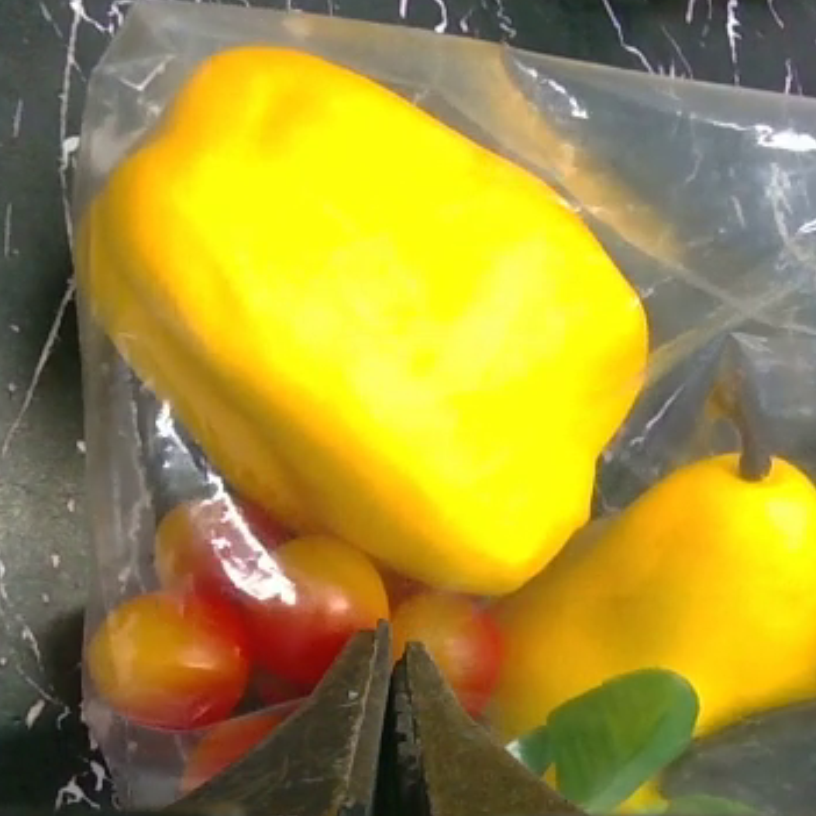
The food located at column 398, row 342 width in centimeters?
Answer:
Approx. 8 cm.
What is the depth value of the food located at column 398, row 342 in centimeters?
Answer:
Approx. 13 cm.
